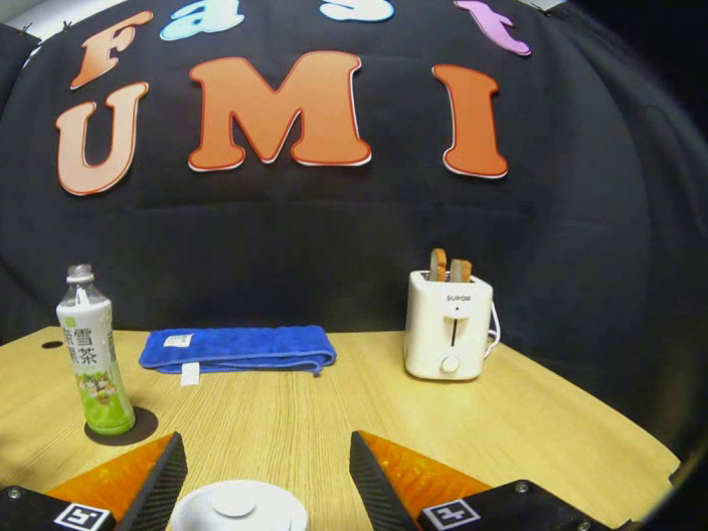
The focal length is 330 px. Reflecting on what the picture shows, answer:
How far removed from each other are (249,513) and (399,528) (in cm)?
12.1

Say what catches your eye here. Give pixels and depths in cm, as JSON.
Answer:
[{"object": "bottle", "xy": [95, 355], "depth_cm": 23.8}, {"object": "white toaster", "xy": [448, 330], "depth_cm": 49.2}, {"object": "knobbed lid", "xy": [232, 516], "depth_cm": 12.3}, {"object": "folded blue cloth", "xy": [235, 348], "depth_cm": 56.3}]

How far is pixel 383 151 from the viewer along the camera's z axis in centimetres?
69.3

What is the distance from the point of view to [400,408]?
1.351 feet

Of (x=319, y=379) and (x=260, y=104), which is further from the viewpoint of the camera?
(x=260, y=104)

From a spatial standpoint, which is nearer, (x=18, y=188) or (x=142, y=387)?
(x=142, y=387)

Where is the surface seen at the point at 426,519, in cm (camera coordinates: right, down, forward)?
(2.9, 7.8, 6.4)

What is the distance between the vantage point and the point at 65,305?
8.76 inches

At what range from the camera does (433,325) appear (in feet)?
1.646

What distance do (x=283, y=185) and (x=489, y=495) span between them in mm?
701

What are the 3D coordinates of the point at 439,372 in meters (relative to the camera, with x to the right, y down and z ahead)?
(0.149, 0.189, 0.492)

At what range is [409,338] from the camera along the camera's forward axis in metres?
0.553

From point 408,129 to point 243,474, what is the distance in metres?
0.775

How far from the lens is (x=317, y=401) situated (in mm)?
424

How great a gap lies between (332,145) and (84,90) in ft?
2.410

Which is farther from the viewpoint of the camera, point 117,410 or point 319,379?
point 319,379

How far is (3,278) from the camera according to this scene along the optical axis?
0.551 metres

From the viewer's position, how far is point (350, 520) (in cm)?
19.2
